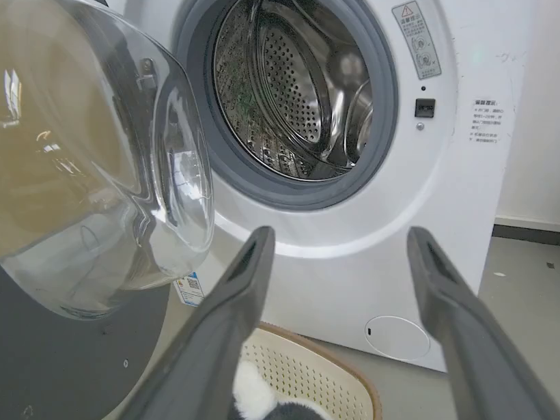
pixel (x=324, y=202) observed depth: 50.3cm
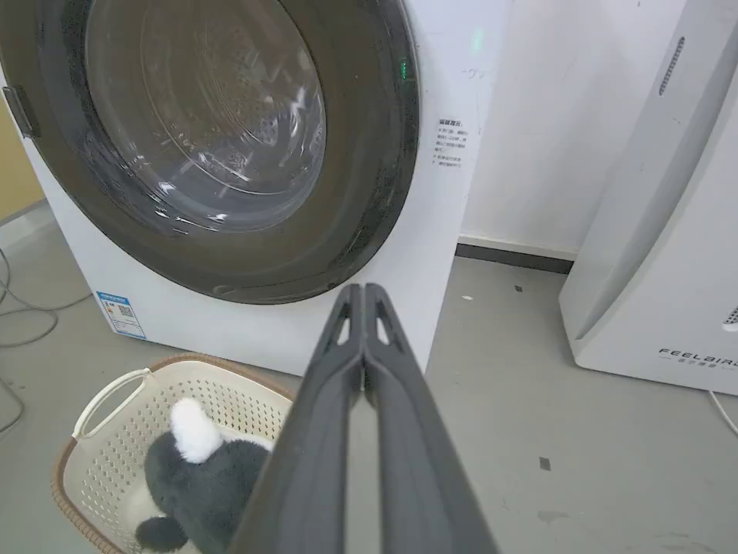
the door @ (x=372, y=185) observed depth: 37.6cm
